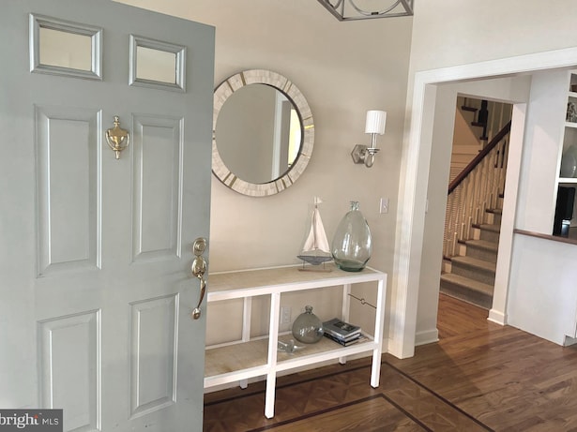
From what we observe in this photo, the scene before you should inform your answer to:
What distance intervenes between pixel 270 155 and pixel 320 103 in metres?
0.49

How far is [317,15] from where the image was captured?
2.79 m

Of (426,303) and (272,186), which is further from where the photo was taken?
(426,303)

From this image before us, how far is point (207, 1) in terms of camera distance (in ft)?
7.90

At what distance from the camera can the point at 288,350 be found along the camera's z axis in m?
2.70

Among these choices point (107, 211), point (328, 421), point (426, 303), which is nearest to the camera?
point (107, 211)

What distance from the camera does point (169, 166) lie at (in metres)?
1.88

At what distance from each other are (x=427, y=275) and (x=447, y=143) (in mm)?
1036

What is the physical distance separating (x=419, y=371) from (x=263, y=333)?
1154 mm

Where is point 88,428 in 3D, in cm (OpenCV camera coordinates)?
(-79, 84, 182)

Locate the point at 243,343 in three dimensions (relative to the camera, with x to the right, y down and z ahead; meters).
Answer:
(-0.27, 0.77, 2.77)

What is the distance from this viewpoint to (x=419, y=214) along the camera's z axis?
3296 mm

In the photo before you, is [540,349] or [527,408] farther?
[540,349]

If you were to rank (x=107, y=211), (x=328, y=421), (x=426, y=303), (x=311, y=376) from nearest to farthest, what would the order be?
(x=107, y=211)
(x=328, y=421)
(x=311, y=376)
(x=426, y=303)

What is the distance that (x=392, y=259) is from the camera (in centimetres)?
338

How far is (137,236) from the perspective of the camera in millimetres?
1841

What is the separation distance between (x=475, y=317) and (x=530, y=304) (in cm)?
52

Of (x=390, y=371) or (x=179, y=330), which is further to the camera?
(x=390, y=371)

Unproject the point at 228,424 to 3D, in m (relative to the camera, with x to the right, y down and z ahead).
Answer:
(-0.32, 1.11, 2.45)

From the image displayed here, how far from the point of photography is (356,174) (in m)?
3.13

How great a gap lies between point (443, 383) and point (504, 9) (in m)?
2.32

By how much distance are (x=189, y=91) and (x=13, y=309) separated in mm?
1033

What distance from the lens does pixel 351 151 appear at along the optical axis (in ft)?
10.1
